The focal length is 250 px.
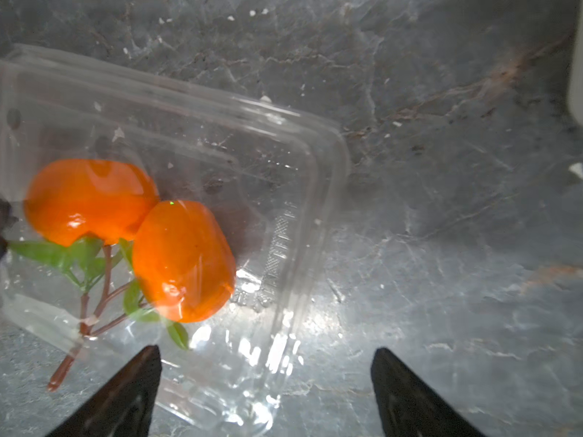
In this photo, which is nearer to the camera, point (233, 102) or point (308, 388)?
point (233, 102)

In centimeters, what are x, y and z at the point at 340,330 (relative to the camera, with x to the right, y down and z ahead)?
(3.1, 6.9, 16.5)

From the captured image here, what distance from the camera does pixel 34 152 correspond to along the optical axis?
0.580 ft

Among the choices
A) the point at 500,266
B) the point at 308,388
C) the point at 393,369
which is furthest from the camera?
the point at 308,388

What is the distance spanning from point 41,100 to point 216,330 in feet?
0.69

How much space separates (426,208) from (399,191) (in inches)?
0.68

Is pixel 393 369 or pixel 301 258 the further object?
pixel 301 258

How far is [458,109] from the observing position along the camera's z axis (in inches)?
5.38

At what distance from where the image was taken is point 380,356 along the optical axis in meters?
0.10

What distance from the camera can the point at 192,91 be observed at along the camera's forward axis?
153 millimetres

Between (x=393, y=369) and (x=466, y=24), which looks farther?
(x=466, y=24)

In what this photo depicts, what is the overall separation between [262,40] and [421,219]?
134mm

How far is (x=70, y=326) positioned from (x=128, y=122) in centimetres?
17.7

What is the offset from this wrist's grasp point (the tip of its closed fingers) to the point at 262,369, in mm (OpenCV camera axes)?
(-14, 52, 84)

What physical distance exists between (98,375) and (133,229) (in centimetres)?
16.3

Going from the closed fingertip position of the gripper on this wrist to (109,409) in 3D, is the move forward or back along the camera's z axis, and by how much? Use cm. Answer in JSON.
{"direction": "back", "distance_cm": 3.6}

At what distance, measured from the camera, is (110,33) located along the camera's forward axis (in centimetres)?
15.4

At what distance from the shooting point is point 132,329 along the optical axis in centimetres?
19.0

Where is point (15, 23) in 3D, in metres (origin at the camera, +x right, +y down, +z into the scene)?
(-0.204, -0.135, 0.162)

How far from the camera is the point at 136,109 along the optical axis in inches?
6.30

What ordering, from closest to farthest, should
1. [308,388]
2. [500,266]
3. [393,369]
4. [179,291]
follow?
[393,369] < [179,291] < [500,266] < [308,388]

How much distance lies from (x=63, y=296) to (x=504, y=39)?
34.1 centimetres

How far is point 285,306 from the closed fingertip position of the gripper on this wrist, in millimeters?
73

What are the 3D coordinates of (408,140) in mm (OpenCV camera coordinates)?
(64, -40, 142)

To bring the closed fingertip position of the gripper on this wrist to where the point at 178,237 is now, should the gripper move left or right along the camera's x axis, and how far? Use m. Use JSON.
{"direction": "left", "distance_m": 0.053}

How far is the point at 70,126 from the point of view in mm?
169

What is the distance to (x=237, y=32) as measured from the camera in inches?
5.68
